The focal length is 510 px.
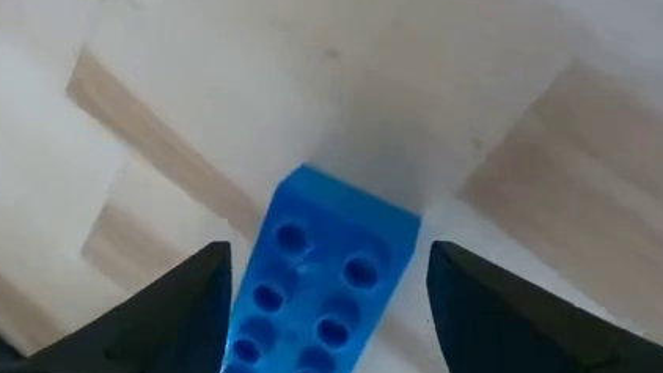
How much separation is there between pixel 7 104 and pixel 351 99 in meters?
0.10

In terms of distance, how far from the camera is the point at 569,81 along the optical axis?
0.11 m

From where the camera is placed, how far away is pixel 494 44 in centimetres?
10.7

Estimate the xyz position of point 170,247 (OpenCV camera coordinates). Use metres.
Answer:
(-0.047, 0.018, 0.144)

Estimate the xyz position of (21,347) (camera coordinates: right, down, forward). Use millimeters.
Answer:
(-114, 59, 176)

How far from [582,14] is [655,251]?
0.05 metres

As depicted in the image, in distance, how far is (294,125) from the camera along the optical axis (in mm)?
123

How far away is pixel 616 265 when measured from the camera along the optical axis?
0.379 feet

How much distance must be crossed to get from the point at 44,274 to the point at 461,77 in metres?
0.14

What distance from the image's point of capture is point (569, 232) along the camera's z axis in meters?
0.12

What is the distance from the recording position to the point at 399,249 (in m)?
0.11

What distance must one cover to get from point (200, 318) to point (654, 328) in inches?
3.91

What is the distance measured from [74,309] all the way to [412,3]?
0.14 meters

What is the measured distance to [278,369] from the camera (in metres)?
0.12

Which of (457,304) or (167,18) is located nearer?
(457,304)

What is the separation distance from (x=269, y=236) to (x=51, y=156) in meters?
0.08

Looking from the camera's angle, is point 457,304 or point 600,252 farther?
point 600,252

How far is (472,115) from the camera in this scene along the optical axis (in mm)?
112

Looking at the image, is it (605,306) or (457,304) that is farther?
(605,306)

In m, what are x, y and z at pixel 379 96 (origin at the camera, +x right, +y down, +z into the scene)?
(0.010, -0.020, 0.116)

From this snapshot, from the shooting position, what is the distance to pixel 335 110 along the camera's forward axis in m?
0.12
